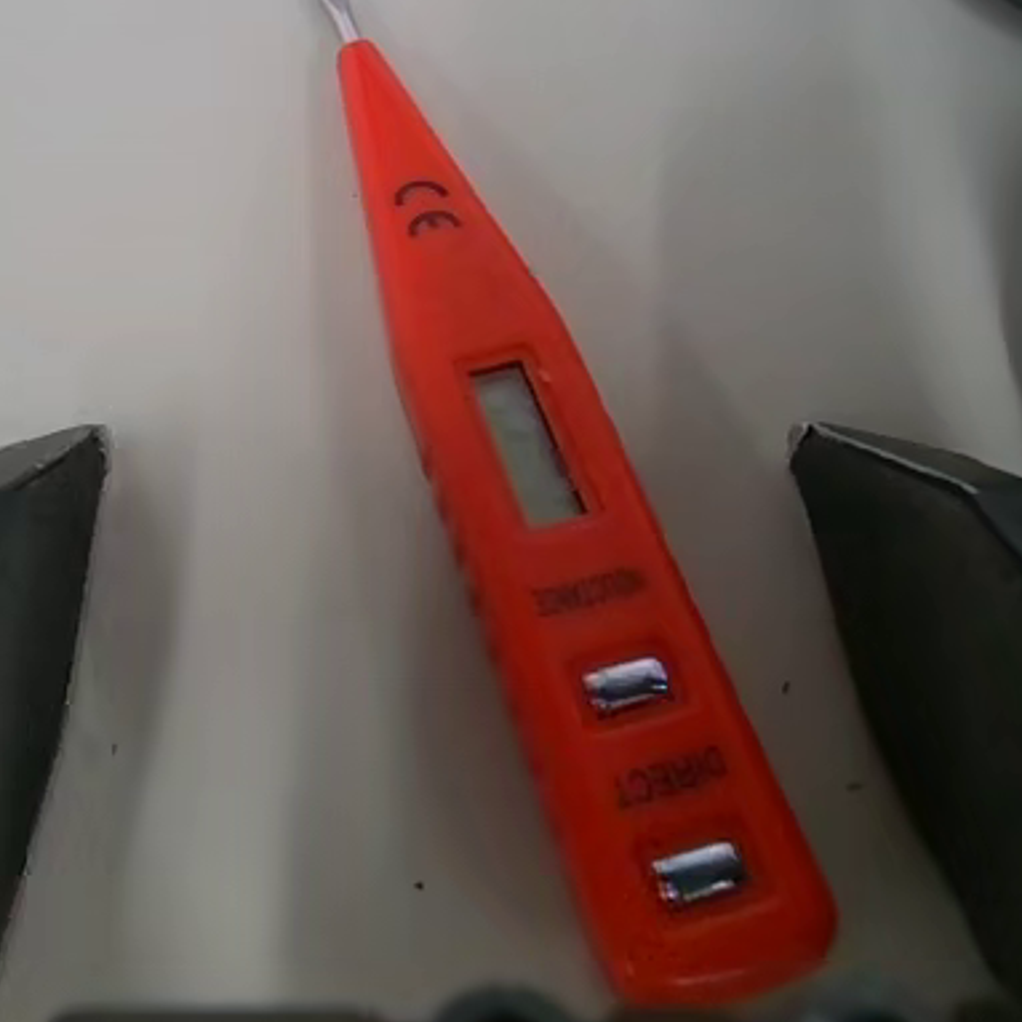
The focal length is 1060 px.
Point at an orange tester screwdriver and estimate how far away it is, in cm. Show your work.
Location: (543, 540)
Edges: (443, 527), (622, 444)
Size in the image = sqrt((622 - 443)^2 + (527 - 444)^2) = 197 px
True size: about 1.7 cm
Distance from the camera = focal length * true size / size in the image = 1060 * 1.7 / 197 = 9.1 cm
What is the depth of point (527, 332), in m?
0.098
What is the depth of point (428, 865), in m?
0.087
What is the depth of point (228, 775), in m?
0.090
